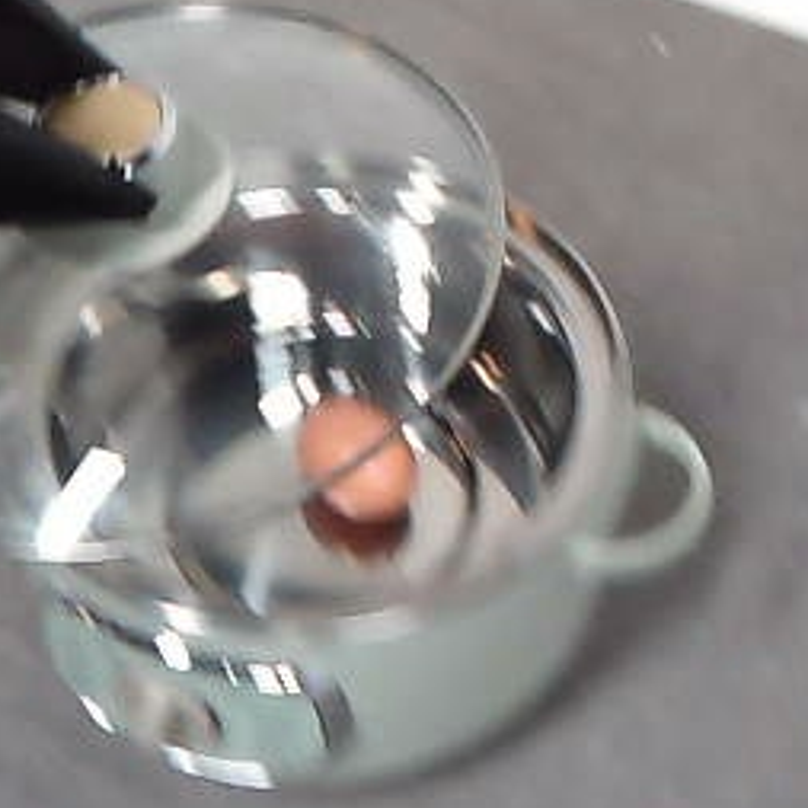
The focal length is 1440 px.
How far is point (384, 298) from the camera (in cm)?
60.2
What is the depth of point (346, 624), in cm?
47.3
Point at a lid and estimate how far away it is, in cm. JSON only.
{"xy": [103, 388], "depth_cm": 58.9}
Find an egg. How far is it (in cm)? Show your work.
Position in the image: (352, 442)
Edge pixels: (357, 397), (357, 522)
Size in the image = 522 - 397 = 125 px
True size ≈ 5.1 cm
Depth = focal length × true size / size in the image = 1440 × 5.1 / 125 = 58.8 cm
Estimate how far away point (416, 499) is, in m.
0.627
